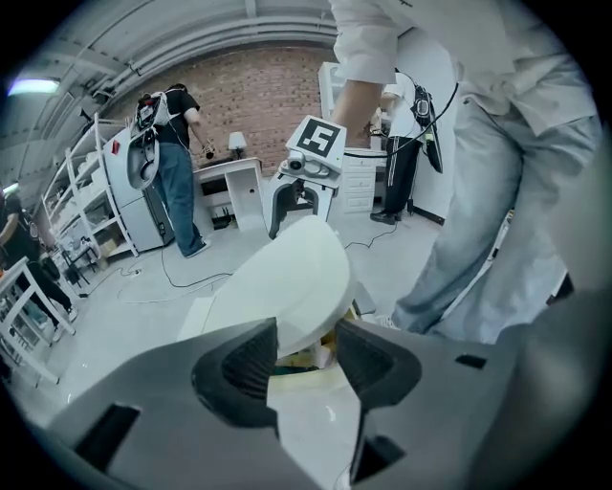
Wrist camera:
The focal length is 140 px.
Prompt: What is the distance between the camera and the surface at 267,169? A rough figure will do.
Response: approximately 1.8m

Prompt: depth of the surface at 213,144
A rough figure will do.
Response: approximately 1.4m

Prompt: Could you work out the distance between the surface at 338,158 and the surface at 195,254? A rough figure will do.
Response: approximately 1.5m

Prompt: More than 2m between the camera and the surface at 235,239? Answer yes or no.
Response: no

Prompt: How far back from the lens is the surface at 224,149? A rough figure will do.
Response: approximately 1.5m

